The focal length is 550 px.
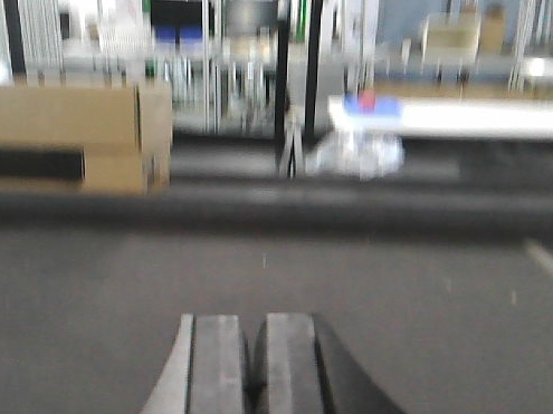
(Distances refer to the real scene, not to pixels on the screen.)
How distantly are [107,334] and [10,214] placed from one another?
0.456m

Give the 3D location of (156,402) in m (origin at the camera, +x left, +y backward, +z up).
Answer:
(0.019, -0.086, -0.030)

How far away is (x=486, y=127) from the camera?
2.153 m

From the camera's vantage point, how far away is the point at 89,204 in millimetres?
1034

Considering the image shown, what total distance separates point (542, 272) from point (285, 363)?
3.119 feet

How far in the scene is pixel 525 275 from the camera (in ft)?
3.046

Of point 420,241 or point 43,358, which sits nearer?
point 43,358

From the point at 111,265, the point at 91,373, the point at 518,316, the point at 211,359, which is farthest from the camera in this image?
the point at 111,265

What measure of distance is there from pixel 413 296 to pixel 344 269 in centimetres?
12.4

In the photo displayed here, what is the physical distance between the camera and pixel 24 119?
1.015 metres

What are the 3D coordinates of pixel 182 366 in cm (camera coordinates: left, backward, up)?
(1.6, -9.4, -2.7)

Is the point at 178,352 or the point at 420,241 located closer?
the point at 178,352

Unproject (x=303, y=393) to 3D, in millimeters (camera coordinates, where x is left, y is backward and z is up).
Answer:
(-4, -89, -30)

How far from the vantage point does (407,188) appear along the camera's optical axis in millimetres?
1221

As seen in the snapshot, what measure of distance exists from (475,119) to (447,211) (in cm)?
141.2

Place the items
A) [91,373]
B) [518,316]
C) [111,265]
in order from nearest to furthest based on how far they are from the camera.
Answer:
[91,373]
[518,316]
[111,265]

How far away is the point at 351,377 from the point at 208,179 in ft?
3.794

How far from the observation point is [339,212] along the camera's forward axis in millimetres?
1015

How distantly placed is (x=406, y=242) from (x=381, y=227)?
0.053 metres

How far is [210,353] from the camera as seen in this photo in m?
0.096

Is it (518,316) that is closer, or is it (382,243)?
(518,316)

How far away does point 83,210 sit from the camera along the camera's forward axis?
104.3cm

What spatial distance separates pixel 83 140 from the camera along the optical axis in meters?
1.023
